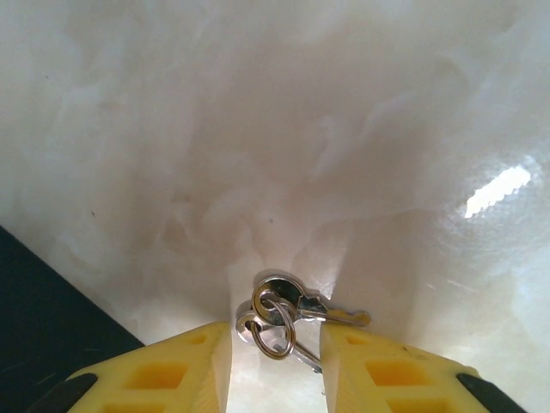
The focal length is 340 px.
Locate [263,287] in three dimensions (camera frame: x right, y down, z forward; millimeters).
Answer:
(-3, 20, 89)

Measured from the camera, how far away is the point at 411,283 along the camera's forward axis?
7.9 centimetres

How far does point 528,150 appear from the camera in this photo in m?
0.061

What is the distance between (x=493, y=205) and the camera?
6.7cm

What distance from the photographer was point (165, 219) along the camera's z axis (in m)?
0.086

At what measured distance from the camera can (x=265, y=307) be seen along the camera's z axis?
90 millimetres

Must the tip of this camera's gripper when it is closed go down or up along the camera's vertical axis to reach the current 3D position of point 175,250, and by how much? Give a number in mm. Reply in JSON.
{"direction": "up", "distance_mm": 25}

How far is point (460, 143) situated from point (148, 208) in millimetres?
72

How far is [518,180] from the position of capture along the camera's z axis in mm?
64

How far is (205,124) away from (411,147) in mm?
42

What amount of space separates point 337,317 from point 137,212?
5.8 centimetres

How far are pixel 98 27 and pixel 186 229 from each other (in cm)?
4.8

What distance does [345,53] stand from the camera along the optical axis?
6.1cm

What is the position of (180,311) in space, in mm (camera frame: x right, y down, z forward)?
(-28, 30, 100)

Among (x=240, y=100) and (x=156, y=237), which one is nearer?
(x=240, y=100)

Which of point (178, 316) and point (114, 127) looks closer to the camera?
point (114, 127)

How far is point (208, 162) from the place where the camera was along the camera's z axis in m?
0.076

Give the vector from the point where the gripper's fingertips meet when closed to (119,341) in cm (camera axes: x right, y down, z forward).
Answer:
(-4.9, 0.5, 1.1)

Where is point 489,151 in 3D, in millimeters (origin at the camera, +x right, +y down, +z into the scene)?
(40, -11, 63)

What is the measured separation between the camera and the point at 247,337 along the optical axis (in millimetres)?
98

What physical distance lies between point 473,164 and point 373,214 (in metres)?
0.021

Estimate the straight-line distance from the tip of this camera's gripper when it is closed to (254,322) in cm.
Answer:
0.8

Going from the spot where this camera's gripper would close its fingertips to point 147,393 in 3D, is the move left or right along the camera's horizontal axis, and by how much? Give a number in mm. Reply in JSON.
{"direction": "left", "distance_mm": 23}

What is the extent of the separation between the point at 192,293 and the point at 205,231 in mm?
22
